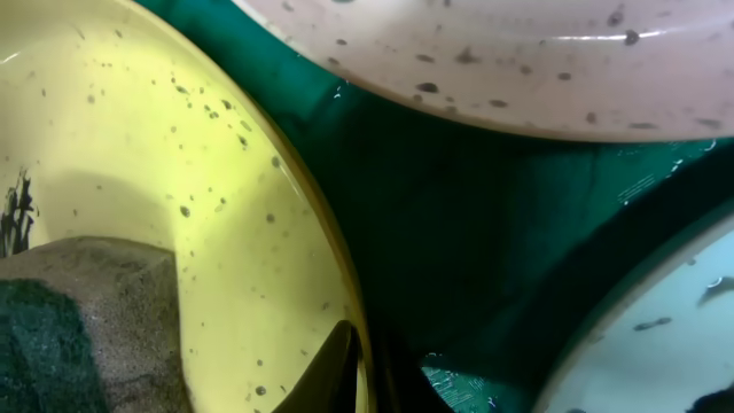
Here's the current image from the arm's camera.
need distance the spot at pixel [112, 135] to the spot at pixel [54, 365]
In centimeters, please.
6.7
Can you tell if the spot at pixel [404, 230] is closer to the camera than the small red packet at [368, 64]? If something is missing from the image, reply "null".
null
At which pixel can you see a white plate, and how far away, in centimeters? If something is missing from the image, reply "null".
[517, 57], 7.3 centimeters
